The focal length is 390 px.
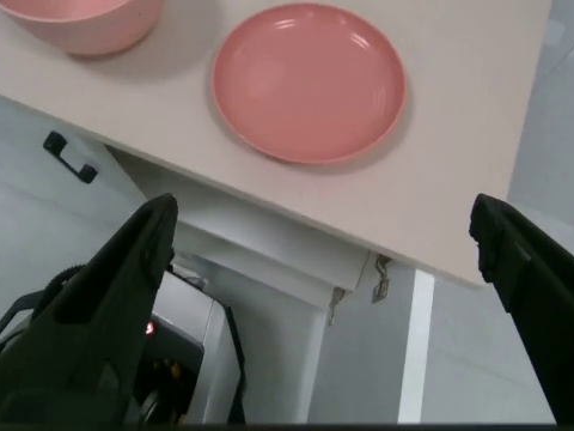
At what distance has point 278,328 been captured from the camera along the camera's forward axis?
1019mm

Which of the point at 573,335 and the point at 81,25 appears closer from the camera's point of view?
the point at 573,335

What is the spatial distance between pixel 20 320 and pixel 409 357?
969mm

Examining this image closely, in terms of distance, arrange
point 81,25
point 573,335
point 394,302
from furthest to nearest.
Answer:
point 394,302 → point 81,25 → point 573,335

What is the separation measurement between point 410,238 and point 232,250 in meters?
0.697

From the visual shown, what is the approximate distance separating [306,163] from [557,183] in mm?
1044

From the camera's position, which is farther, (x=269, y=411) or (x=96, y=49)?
(x=269, y=411)

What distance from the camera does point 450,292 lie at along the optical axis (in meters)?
1.005

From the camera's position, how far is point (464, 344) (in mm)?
973

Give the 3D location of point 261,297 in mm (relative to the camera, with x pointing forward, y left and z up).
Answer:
(1037, 70, -220)

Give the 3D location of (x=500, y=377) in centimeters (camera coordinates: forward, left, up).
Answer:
(95.1, -53.3, -40.7)

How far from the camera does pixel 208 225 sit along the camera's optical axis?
70.1 centimetres

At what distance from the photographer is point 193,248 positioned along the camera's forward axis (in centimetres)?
98.2

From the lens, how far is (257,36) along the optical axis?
373 mm

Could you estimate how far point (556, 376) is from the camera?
81 mm

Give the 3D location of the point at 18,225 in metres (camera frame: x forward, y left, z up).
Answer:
(1.128, 0.770, -0.030)

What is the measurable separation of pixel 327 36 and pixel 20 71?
11.50 inches

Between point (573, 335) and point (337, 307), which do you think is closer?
point (573, 335)

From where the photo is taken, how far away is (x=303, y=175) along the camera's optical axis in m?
0.336

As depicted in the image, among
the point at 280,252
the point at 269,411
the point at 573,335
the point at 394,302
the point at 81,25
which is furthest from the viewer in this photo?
the point at 269,411

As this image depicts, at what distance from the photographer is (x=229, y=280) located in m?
1.051

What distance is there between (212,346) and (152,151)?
1.984 ft

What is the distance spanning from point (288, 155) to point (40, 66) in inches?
10.03
